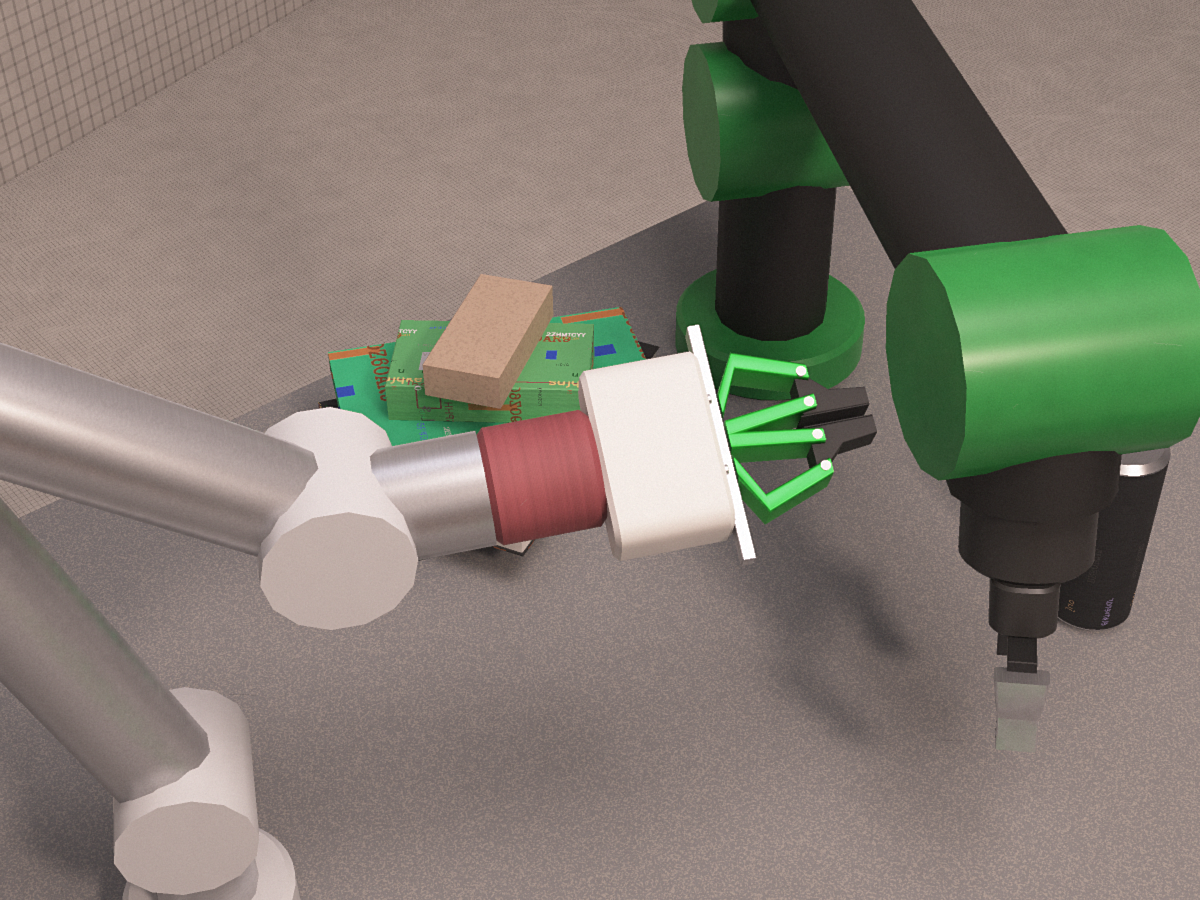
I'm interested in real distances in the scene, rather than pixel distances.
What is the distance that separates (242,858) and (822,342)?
60.5 cm

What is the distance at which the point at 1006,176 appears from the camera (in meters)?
0.853

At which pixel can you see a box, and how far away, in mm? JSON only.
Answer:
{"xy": [488, 341], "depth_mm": 1109}

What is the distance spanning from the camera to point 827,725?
1.018 m

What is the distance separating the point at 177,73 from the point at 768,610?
2804 mm

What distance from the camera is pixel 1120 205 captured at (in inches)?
124.47

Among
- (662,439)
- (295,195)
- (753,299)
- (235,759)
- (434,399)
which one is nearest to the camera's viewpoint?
(662,439)

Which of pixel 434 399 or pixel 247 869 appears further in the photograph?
pixel 434 399

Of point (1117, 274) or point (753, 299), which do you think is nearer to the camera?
point (1117, 274)

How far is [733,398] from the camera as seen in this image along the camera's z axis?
1.261 meters

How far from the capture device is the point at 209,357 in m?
2.830

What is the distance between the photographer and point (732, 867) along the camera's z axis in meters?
0.940

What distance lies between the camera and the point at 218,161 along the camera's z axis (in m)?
3.321

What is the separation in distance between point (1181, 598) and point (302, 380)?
1895 millimetres

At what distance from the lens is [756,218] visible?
119.5cm

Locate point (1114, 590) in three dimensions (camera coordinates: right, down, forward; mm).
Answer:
(312, 85, 1048)

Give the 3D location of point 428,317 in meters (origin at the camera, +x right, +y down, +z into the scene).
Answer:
(-0.289, -0.223, 2.911)

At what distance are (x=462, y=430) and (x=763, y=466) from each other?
21.8 cm
